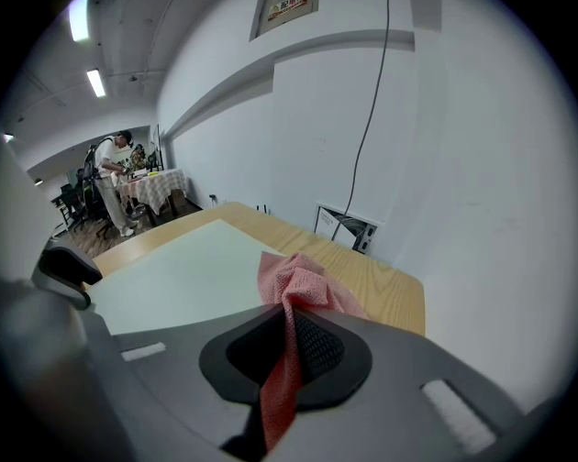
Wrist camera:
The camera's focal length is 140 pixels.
Depth reading at the board at x=180, y=272? (Unit: cm) Round it.

~13 cm

What distance is point x=382, y=291 from the camera at? (Unit: cm) Round it.

~19 cm

am i right that the cloth at x=295, y=278 is further from camera than point x=305, y=208
Write 1 for yes and 0 for no.

0

What's the straight distance from the board at x=180, y=272 over to the cloth at x=295, y=278? (Unit: cm) Round it.

~13 cm

Do you think point x=189, y=124 or point x=181, y=291 is closer to the camera?

Point x=181, y=291

Estimate the distance between the camera and point x=198, y=121. (Unit: cm) Round it.

~121 cm

